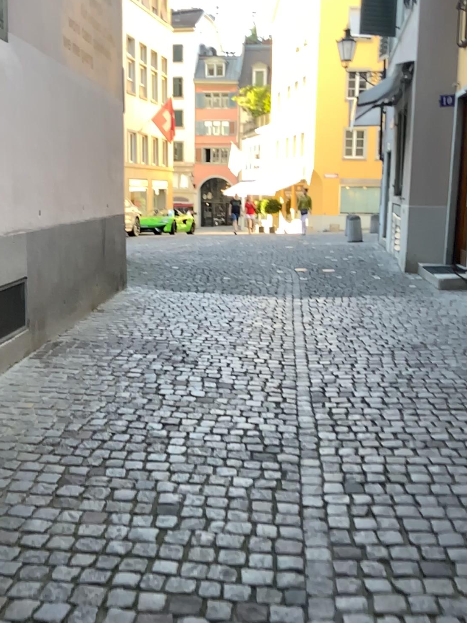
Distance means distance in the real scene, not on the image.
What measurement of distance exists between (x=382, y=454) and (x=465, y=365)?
184 cm

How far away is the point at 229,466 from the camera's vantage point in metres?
3.16

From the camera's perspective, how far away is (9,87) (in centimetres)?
419

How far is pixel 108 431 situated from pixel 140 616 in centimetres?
156

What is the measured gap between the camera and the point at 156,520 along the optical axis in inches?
103

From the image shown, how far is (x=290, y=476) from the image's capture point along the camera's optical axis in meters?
3.08

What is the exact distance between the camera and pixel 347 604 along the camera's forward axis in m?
2.15

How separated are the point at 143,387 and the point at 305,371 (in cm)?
118

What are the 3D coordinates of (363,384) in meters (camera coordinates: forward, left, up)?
(4.49, -0.86, -0.48)

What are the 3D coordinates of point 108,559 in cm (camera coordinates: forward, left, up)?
(234, 42, -84)

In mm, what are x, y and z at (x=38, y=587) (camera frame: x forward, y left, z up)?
(2156, 608, -861)

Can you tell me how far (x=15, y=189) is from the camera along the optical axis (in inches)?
173

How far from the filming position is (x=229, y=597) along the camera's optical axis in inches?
84.9

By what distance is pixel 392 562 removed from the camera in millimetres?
2378

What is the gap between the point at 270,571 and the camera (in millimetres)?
2318
